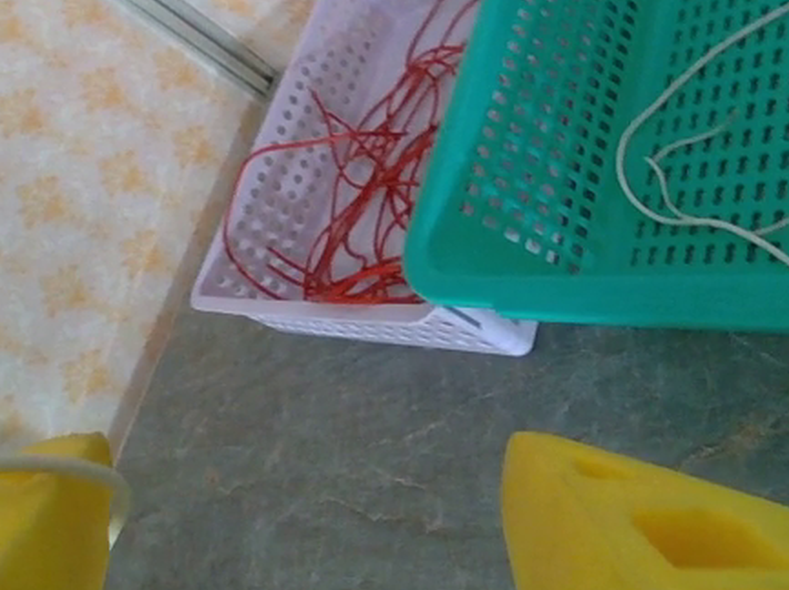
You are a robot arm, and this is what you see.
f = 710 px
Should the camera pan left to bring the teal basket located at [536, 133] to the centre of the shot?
no

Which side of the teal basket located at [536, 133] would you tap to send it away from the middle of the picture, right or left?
left

